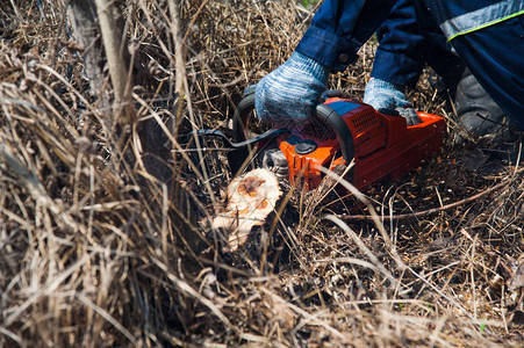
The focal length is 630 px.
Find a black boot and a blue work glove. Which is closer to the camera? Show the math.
Black boot: pixel (480, 115), depth ≈ 147.3 cm
Blue work glove: pixel (291, 91), depth ≈ 127.7 cm
Comparison: 127.7 < 147.3
Closer to the camera: blue work glove
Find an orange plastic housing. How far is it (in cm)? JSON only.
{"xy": [368, 144], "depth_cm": 130.2}
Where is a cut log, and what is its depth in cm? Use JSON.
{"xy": [248, 204], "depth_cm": 122.9}
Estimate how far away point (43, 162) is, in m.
0.98
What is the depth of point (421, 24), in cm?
155.4
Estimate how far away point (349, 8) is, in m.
1.26
